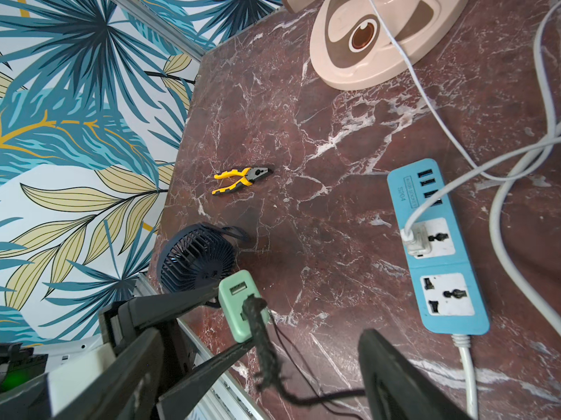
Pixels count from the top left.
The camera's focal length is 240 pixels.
How far off is the spot at column 30, row 341 from whoever took this picture? Answer in a sentence.
=> The image puts the spot at column 30, row 341 at a depth of 585 millimetres.
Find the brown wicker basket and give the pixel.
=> I don't see the brown wicker basket anywhere in the frame.
Depth to the light-blue power strip, please. Answer in a sentence.
=> The camera's distance to the light-blue power strip comes out to 245 millimetres.
